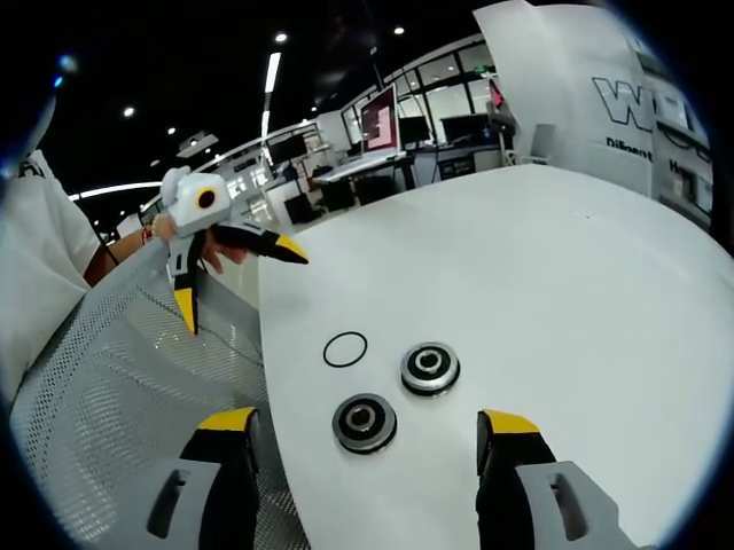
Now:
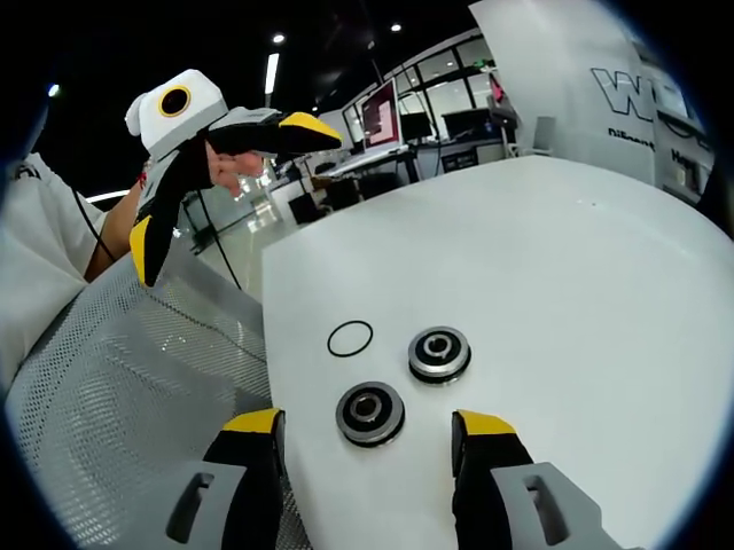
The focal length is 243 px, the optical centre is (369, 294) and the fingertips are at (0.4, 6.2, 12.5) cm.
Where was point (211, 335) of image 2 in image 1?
[203, 334]
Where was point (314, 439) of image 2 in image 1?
[312, 446]
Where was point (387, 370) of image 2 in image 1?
[380, 382]
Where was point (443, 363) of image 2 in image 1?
[433, 378]
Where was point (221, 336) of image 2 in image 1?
[212, 335]
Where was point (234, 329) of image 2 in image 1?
[226, 330]
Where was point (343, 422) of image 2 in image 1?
[339, 431]
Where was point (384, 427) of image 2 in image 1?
[377, 436]
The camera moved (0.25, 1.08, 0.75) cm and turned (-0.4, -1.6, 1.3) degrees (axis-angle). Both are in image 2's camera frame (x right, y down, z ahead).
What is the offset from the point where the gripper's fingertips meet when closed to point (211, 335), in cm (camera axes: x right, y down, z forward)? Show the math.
In image 1: (203, 334)
Lens distortion: too large to triangulate
Estimated depth ≈ 22.3 cm
Right of the camera ≈ -17.3 cm
Down from the camera ≈ 4.5 cm
From the fingertips = (right, down, depth) − fingertips = (-17.3, 4.5, 22.3) − (0.4, 6.2, 12.5) = (-17.7, -1.7, 9.8) cm
Is that point where the fingertips would close? no
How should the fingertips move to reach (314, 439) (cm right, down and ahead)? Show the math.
In image 1: (312, 446)
Lens distortion: too large to triangulate
Estimated depth ≈ 14.3 cm
Right of the camera ≈ -3.7 cm
Down from the camera ≈ 10.0 cm
From the fingertips = (right, down, depth) − fingertips = (-3.7, 10.0, 14.3) − (0.4, 6.2, 12.5) = (-4.1, 3.8, 1.8) cm
Is that point where the fingertips would close? no
